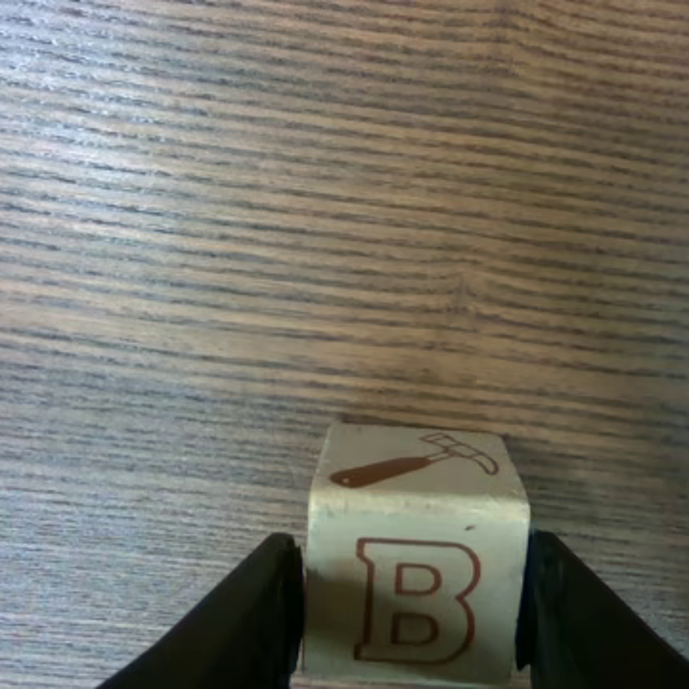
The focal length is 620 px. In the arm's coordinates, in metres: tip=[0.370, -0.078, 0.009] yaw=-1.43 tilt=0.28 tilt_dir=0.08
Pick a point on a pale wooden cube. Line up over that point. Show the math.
Pale wooden cube: pixel (418, 496)
Where the gripper would land: (410, 565)
Offset right in the image ≈ 0.001 m
Offset up in the image ≈ 0.014 m
Image right, in the arm's axes = (cos(yaw), sin(yaw)) = (cos(-1.43), sin(-1.43)) = (0.140, -0.990)
Image up, in the arm's axes = (-sin(yaw), cos(yaw)) = (0.990, 0.140)
Move = offset right × image right + offset up × image up = 0.001 × (0.140, -0.990) + 0.014 × (0.990, 0.140) = (0.014, 0.001) m
Target = tip + move = (0.370, -0.078) + (0.014, 0.001) = (0.384, -0.077) m
Length of the move = √(0.014² + 0.001²) = 0.014 m
Lined up already (within 0.02 m)? 0.014 < 0.02, so yes
